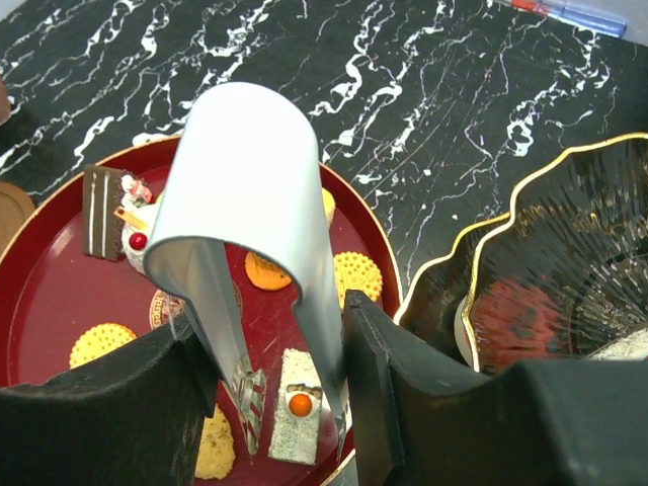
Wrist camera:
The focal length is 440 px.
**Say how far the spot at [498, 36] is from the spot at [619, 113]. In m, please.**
roughly 0.143 meters

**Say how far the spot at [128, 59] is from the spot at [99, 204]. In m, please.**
roughly 0.206 meters

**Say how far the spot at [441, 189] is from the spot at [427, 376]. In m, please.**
roughly 0.327 meters

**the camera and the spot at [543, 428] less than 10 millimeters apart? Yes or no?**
no

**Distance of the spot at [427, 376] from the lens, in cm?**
roughly 7.4 centimeters

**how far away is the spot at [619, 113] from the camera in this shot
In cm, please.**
roughly 42.4 centimeters

